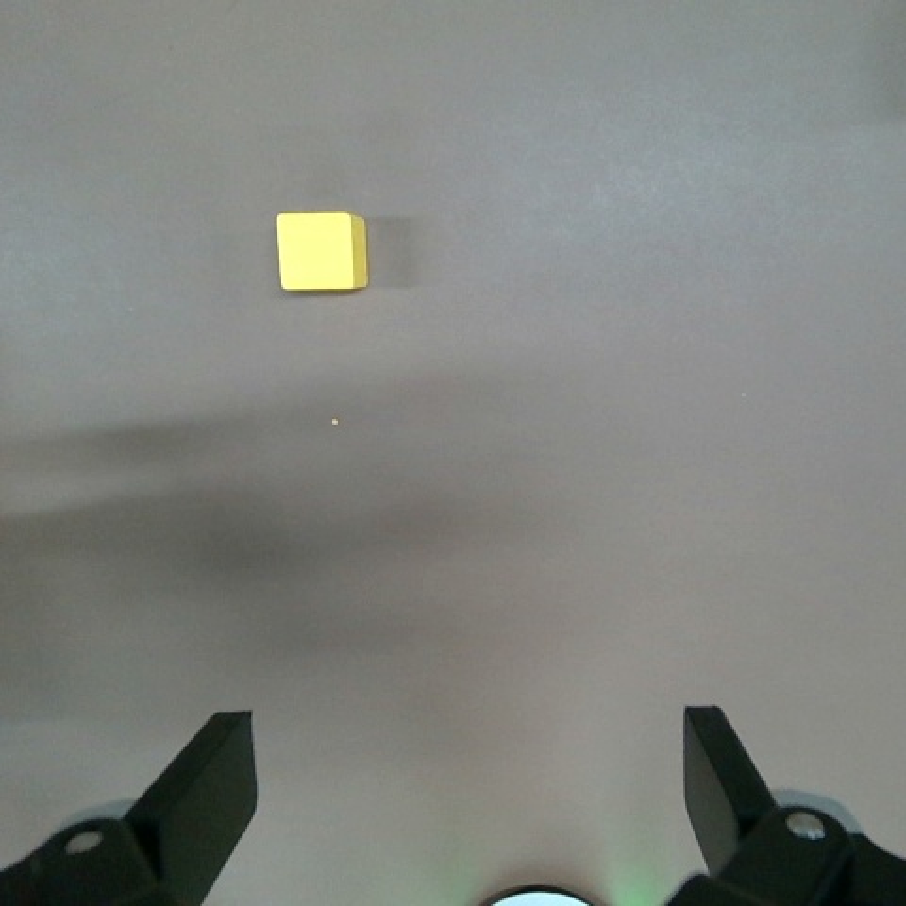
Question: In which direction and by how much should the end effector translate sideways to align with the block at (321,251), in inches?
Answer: Roughly 4.6 in to the left.

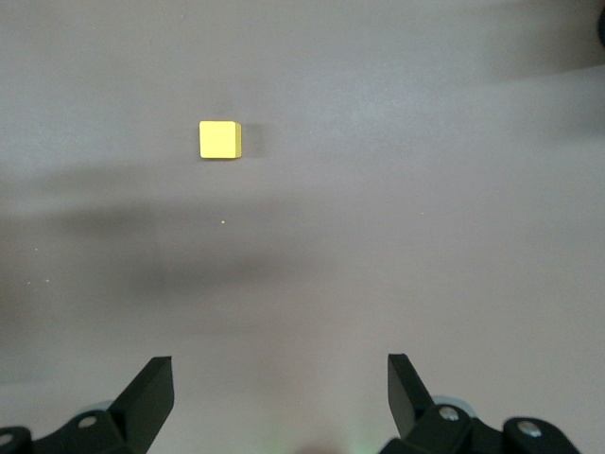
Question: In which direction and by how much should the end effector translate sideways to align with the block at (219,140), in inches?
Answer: Roughly 4.0 in to the left.

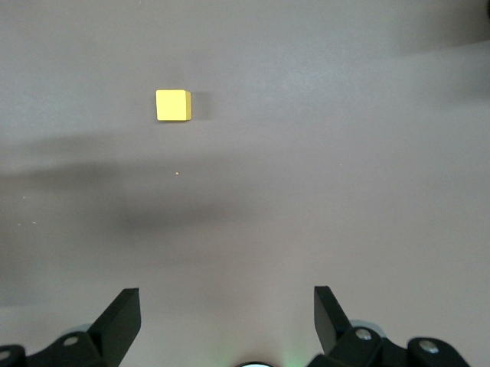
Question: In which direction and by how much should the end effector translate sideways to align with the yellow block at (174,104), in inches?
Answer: Roughly 4.2 in to the left.

